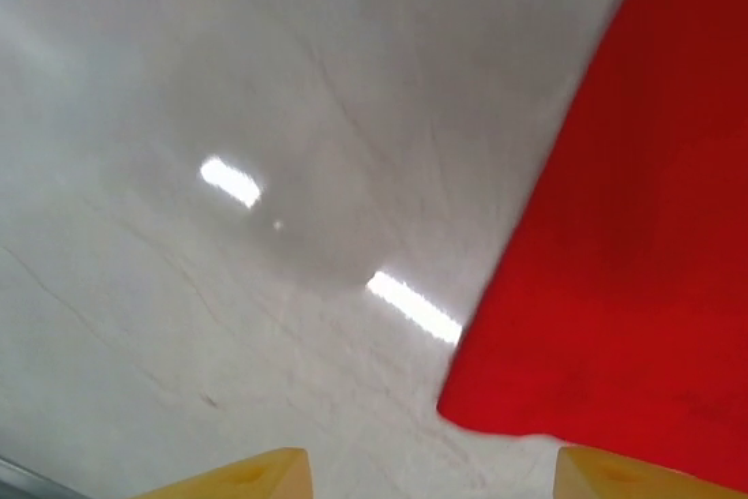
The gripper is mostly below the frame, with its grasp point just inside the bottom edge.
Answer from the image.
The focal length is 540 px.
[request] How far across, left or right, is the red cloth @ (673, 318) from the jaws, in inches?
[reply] Right: 2.2 in.
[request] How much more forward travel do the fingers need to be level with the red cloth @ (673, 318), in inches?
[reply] 1.5 in.
